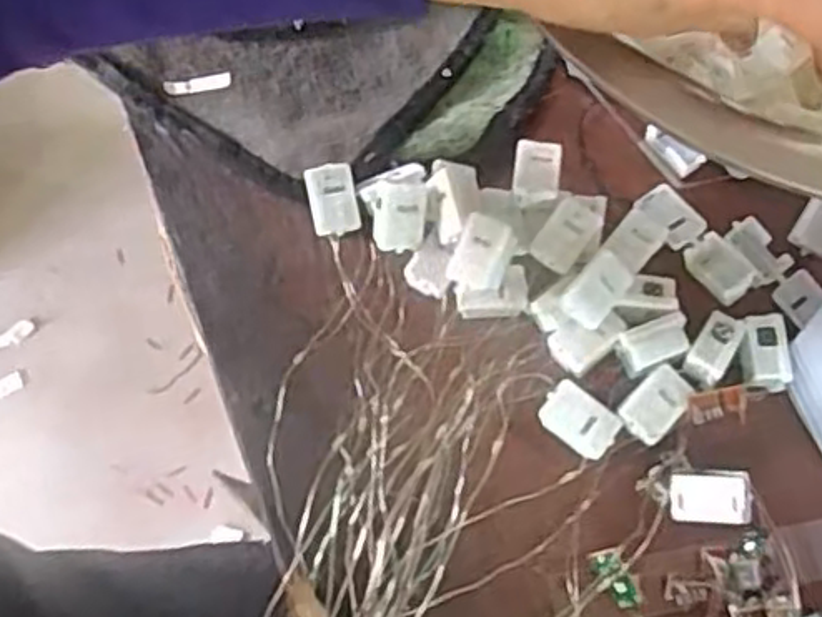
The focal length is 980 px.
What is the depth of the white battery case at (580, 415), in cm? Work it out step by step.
Endpoints: (546, 395), (613, 447)
Actual size ≈ 3.0 cm
Apparent size = √((613 - 546)² + (447 - 395)²) = 85 px
Distance = focal length · actual size / apparent size = 980 · 3.0 / 85 = 34.6 cm
